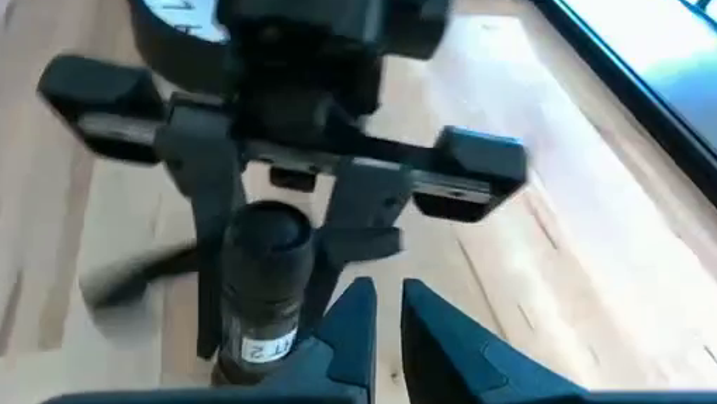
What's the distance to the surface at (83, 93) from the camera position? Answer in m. 0.167
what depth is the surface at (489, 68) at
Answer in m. 0.439
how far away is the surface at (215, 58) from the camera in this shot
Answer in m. 0.322
